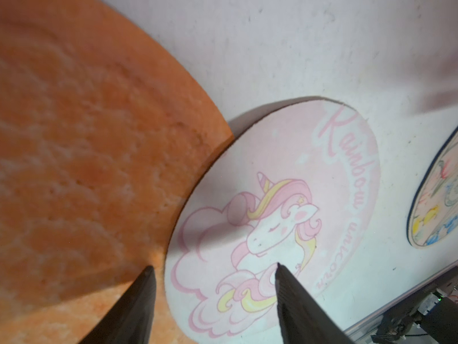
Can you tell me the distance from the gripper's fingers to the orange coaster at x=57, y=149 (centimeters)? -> approx. 8.3cm
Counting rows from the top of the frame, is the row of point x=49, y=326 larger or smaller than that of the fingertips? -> larger
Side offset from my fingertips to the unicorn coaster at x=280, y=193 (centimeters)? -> 4.2cm right
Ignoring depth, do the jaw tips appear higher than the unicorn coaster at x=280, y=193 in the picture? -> no
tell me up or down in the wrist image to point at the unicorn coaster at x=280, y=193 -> up
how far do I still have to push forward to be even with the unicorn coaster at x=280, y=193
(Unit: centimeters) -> approx. 3.7cm
